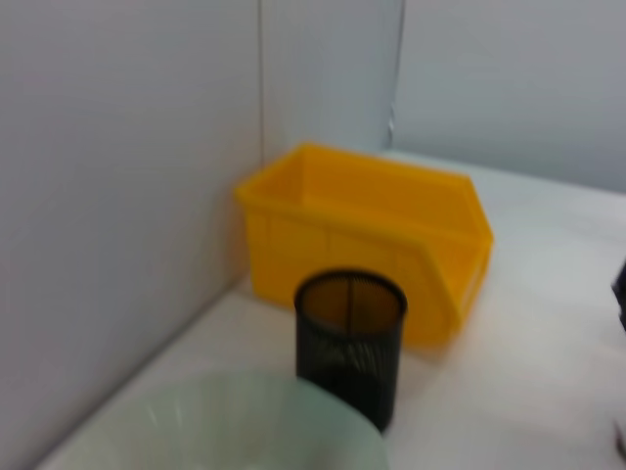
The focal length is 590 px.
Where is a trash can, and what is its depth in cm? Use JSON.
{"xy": [348, 357], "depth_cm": 41.1}
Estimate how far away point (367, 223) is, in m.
0.502
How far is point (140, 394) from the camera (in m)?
0.494
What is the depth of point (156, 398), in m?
0.418
